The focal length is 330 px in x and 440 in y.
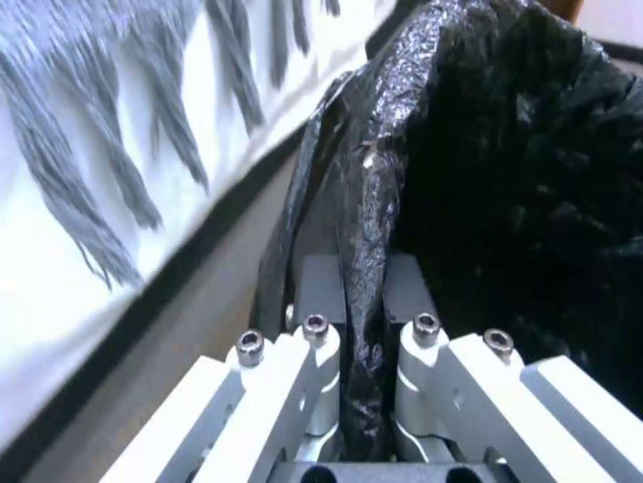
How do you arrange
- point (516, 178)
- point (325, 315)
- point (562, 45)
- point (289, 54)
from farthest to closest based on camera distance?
point (289, 54) → point (516, 178) → point (562, 45) → point (325, 315)

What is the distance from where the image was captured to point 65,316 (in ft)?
0.666

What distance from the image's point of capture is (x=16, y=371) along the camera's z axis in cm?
18.5

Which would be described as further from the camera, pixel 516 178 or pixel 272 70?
pixel 272 70

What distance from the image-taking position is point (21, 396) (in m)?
0.192

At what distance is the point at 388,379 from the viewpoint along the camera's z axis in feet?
0.339

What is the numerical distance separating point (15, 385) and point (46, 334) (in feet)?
0.080

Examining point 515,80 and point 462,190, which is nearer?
point 515,80

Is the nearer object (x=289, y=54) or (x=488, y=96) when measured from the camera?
(x=488, y=96)

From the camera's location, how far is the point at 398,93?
11.8cm

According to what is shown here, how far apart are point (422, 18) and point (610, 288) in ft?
0.546

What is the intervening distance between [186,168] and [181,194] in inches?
0.70

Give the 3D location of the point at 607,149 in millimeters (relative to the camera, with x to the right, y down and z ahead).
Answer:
(148, -38, 171)

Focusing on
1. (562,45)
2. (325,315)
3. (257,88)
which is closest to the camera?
(325,315)

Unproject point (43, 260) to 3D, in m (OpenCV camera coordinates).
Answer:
(-0.162, 0.006, 0.187)

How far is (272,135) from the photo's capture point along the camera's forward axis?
388mm

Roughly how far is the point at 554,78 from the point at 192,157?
241 millimetres

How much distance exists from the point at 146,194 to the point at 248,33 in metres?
0.129

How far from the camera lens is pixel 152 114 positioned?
0.225 metres

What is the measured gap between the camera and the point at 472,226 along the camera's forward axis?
0.207 meters

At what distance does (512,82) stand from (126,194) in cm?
24.1

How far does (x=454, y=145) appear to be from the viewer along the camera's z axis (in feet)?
0.570

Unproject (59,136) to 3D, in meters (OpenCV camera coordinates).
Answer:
(-0.150, -0.047, 0.185)
